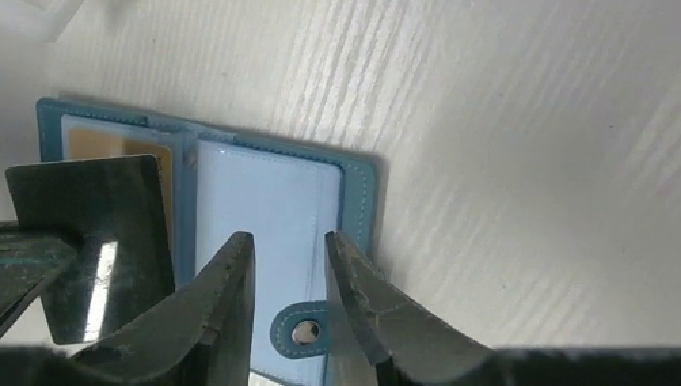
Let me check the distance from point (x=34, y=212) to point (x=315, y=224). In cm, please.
10.6 centimeters.
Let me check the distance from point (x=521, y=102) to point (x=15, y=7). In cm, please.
17.6 centimeters.
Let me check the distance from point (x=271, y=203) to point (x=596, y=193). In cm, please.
11.0 centimeters.
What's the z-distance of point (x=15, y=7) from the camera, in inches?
7.8 inches.
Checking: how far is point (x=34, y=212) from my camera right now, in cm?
21.3 centimeters.
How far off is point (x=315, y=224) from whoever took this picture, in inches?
8.6 inches.
